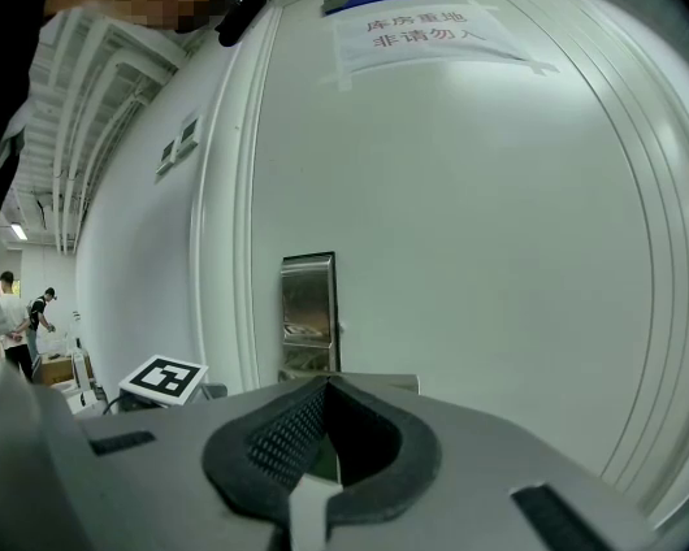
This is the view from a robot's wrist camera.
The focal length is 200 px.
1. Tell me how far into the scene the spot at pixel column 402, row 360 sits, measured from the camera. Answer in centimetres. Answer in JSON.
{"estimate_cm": 19.3}
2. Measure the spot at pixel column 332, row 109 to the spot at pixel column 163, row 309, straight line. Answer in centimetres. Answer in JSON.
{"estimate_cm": 51.1}
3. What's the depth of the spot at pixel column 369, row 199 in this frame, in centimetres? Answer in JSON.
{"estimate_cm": 21.2}
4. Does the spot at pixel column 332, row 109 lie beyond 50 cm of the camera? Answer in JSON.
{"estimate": false}
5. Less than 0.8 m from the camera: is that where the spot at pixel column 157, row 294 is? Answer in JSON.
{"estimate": true}
